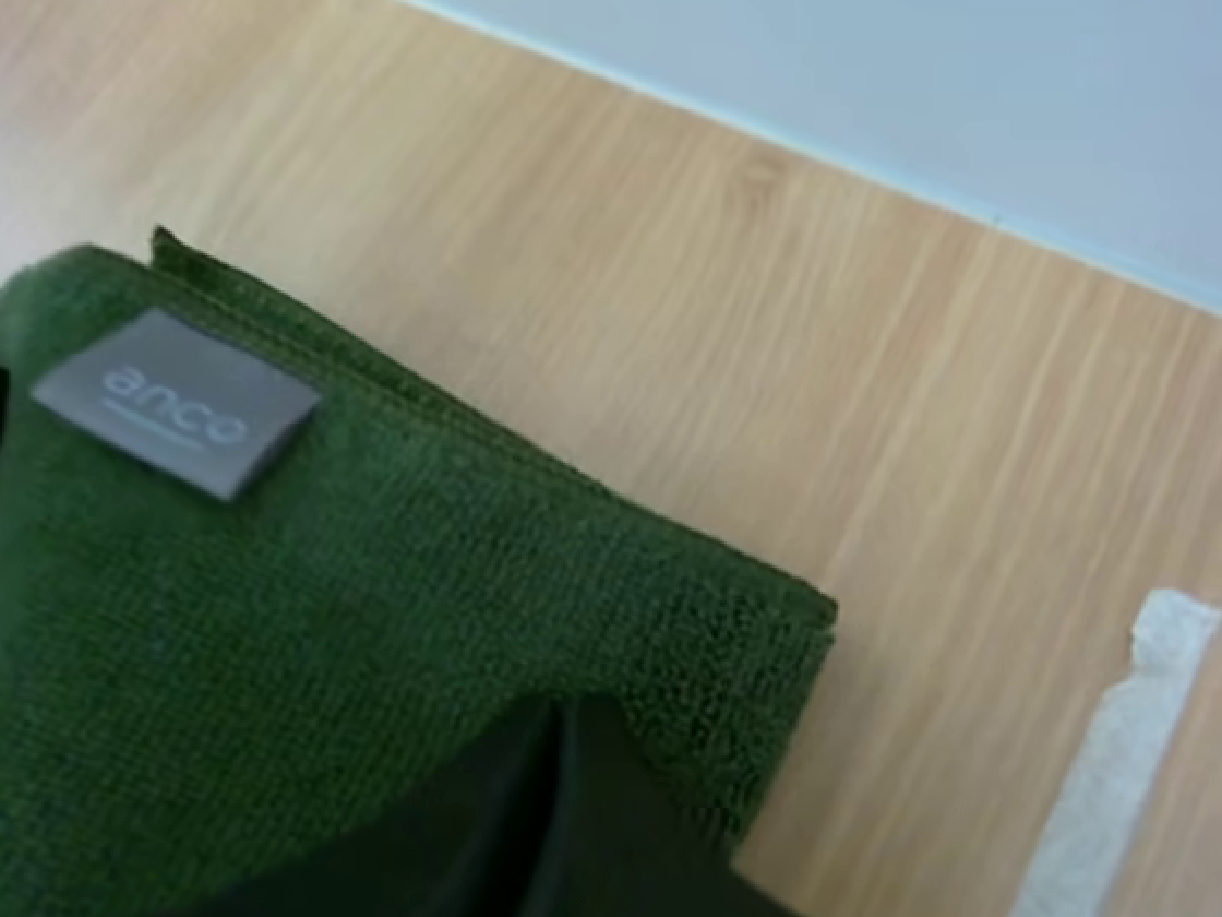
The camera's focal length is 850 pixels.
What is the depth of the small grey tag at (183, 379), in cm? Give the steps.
Actual size ~ 2.3 cm
Edge pixels: (144, 458), (205, 335)
Apparent size = sqrt((205 - 144)**2 + (458 - 335)**2) = 137 px
Distance from the camera = focal length * actual size / apparent size = 850 * 2.3 / 137 = 14.3 cm
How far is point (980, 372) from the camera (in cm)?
16.7
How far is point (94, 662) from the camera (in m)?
0.129
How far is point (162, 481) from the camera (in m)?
0.134
